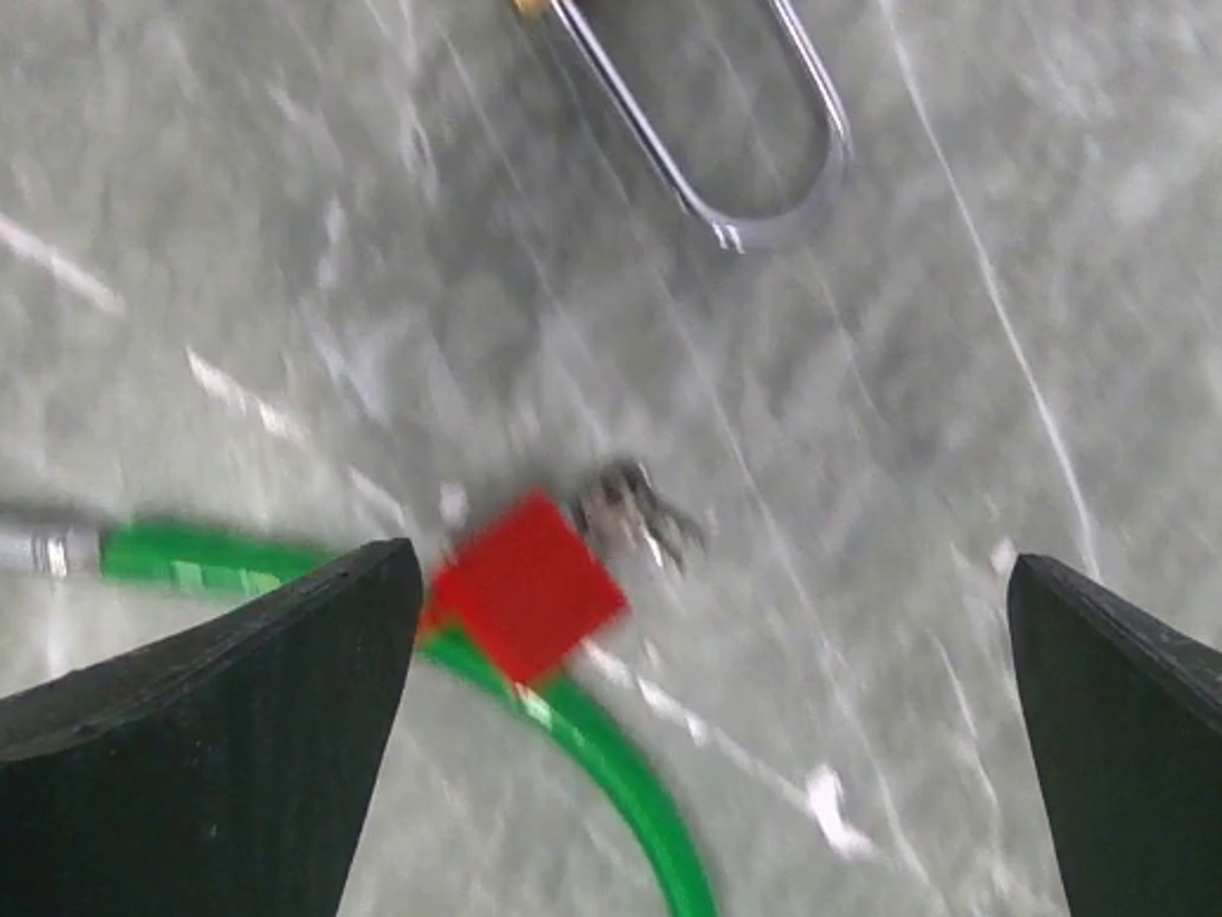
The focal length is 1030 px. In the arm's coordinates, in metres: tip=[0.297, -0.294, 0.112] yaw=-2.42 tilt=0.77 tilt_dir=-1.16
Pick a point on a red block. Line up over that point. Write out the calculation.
Red block: at (524, 591)
Where the gripper would land: (615, 460)
Error right in the picture ≈ -0.023 m
Error up in the picture ≈ -0.024 m
Picture right, in the arm's axes = (cos(yaw), sin(yaw)) = (cos(-2.42), sin(-2.42)) = (-0.751, -0.661)
Picture up, in the arm's axes = (-sin(yaw), cos(yaw)) = (0.661, -0.751)
Move = error right * picture right + error up * picture up = -0.023 * (-0.751, -0.661) + (-0.024) * (0.661, -0.751) = (0.001, 0.033) m
Target = tip + move = (0.297, -0.294) + (0.001, 0.033) = (0.298, -0.261) m
Length of the move = sqrt(0.001^2 + 0.033^2) = 0.033 m
Lined up before moving (within 0.02 m)? 0.033 >= 0.02, so no
